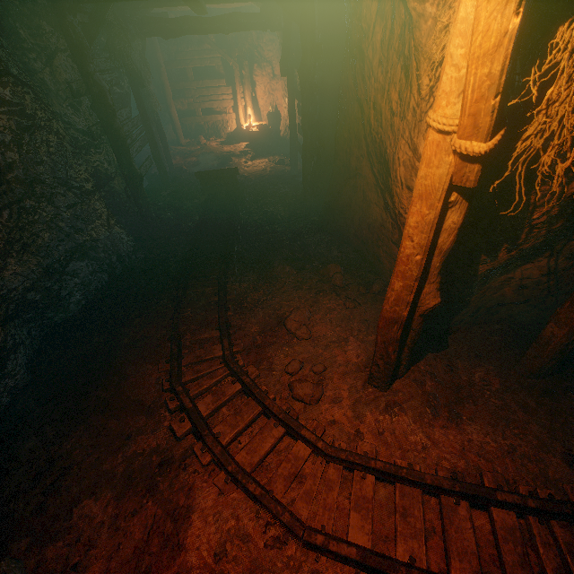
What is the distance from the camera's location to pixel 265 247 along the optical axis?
20.6 ft

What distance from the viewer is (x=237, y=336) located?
4.41m

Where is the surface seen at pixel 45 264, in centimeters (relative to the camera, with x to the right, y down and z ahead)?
(-380, -36, 451)

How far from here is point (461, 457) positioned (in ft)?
9.95

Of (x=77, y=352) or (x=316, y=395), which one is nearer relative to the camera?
(x=316, y=395)

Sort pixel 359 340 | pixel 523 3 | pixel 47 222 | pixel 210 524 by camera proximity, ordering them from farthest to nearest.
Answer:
pixel 47 222
pixel 359 340
pixel 210 524
pixel 523 3

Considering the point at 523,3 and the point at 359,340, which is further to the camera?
the point at 359,340

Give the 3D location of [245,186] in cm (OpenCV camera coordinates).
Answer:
(-130, -313, 891)

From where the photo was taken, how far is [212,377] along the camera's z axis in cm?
379

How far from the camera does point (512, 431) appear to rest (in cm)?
312

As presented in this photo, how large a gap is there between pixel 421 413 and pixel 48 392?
4830mm

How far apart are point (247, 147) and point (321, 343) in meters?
10.5

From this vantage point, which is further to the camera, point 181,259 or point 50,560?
point 181,259

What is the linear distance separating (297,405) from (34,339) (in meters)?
4.16

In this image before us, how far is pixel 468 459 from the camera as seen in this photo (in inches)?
118

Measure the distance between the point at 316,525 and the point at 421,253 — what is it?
2.55 meters

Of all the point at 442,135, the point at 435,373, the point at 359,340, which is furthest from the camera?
the point at 359,340

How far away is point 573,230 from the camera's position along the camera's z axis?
3.19 metres

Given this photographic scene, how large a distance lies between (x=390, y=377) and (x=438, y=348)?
1234mm

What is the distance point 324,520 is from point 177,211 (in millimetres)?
7545

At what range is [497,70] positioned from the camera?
1.30 metres

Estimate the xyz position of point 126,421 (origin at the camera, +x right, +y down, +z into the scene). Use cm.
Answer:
(-200, 167, 358)

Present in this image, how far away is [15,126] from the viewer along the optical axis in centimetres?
403
